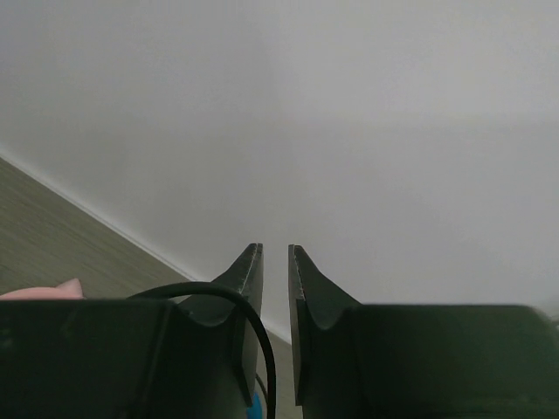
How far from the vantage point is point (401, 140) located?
456 mm

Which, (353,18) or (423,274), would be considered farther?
(423,274)

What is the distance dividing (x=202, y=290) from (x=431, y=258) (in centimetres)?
54.2

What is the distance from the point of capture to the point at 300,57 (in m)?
0.422

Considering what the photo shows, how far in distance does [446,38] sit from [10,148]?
0.702m

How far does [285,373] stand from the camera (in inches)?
27.42

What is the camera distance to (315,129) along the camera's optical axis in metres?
0.471

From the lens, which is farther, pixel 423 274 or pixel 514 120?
pixel 423 274

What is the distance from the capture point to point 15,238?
531 mm

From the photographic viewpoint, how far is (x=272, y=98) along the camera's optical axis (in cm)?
45.8

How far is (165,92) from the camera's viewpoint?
1.585 feet

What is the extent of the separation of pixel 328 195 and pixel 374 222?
0.085 m

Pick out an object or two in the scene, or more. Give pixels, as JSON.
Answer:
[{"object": "thin black cable", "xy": [229, 297]}]

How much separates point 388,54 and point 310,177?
7.70 inches

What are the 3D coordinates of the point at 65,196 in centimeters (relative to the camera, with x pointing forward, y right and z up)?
(62.4, -39.7, 2.3)

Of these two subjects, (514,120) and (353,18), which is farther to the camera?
(514,120)

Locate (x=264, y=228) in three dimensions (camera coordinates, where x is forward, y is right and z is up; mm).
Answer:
(589, -29, -33)

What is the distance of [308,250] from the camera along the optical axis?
598 mm
